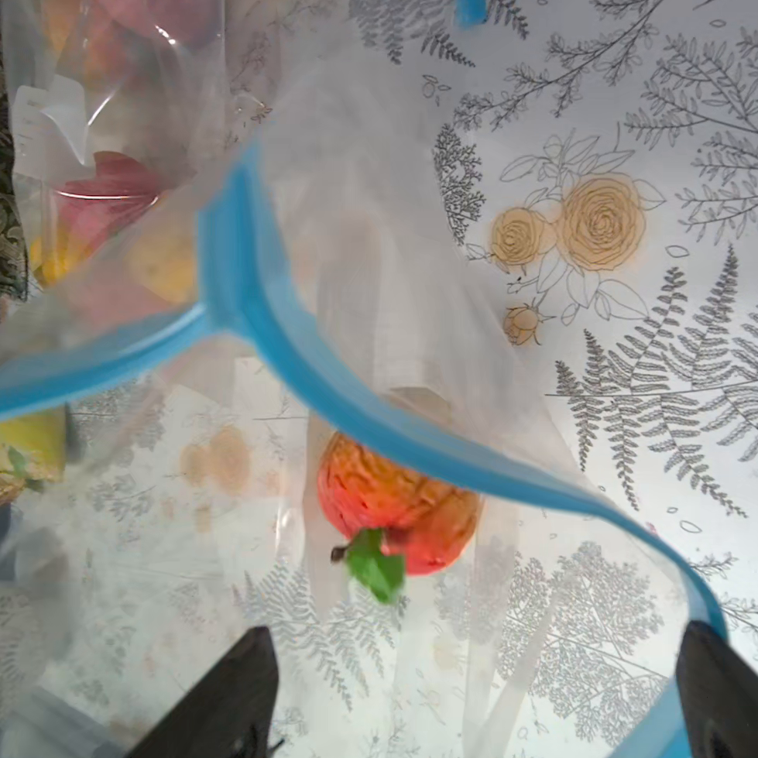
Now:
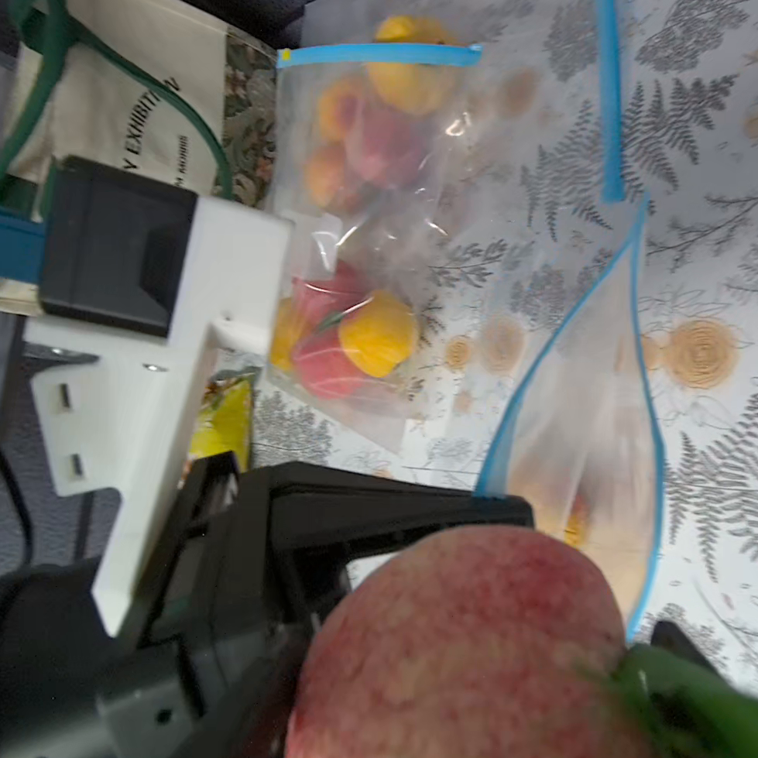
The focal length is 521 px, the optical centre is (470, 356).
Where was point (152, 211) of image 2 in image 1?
moved
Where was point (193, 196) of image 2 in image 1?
moved
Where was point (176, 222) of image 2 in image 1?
moved
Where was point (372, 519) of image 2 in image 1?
moved
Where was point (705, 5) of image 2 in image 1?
out of view
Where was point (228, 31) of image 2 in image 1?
out of view
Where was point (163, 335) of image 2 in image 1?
moved
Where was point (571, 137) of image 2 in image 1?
out of view
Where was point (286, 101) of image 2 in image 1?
out of view
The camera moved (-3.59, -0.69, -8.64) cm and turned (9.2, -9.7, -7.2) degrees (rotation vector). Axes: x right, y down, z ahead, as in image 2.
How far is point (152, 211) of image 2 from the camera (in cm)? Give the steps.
Match in image 1: it moved, so can't triangulate
Estimated depth ≈ 11.3 cm
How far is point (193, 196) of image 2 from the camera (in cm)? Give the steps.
Match in image 1: it moved, so can't triangulate
Estimated depth ≈ 11.5 cm
